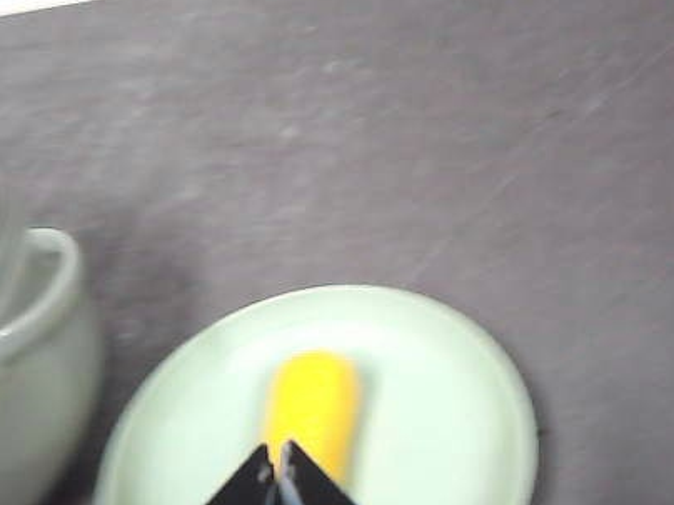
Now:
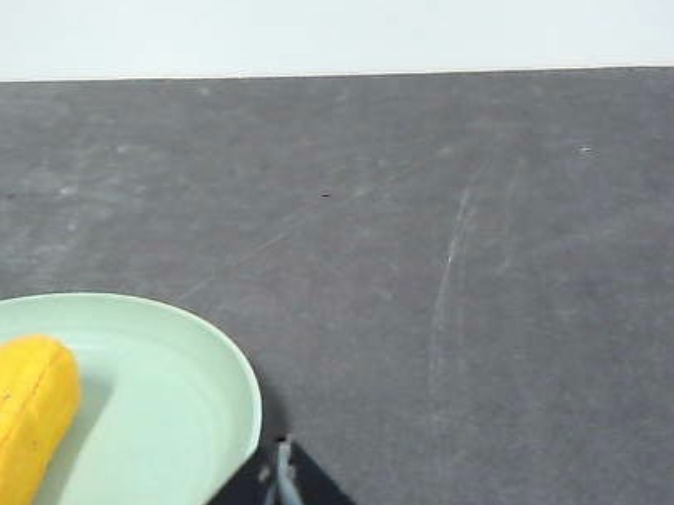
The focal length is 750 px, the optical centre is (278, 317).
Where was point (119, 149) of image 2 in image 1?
[326, 68]
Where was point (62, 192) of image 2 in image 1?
[285, 135]
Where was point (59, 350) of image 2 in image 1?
[334, 363]
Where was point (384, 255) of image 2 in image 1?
[627, 197]
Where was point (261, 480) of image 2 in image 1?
on the gripper
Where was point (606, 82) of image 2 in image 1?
out of view
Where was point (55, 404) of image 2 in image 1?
[344, 415]
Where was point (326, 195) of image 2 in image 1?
[554, 115]
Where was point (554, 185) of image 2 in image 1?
out of view
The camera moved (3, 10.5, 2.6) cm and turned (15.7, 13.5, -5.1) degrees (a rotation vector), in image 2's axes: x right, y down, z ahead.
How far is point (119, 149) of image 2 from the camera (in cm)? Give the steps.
Match in image 1: (326, 68)
Lens distortion: small
Without the rotation = (326, 68) rotated by (-15.7, -13.5, 5.1) degrees = (161, 279)
Parallax in y = 279 - 149 = 130 px
Pixels from centre = 279 - 317 = -38 px
Depth = (focal length * move down - pixels from centre * move ahead) / parallax = (750 * 10.5 - (-38) * 2.6) / 130 = (7875 - (-98.8)) / 130 = 7973.8 / 130 = 61.3 cm
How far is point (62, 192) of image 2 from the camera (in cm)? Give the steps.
Match in image 1: (285, 135)
Lens distortion: small
Without the rotation = (285, 135) rotated by (-15.7, -13.5, 5.1) degrees = (114, 336)
Parallax in y = 336 - 192 = 144 px
Pixels from centre = 336 - 317 = 19 px
Depth = (focal length * move down - pixels from centre * move ahead) / parallax = (750 * 10.5 - 19 * 2.6) / 144 = (7875 - 49.4) / 144 = 7825.6 / 144 = 54.3 cm
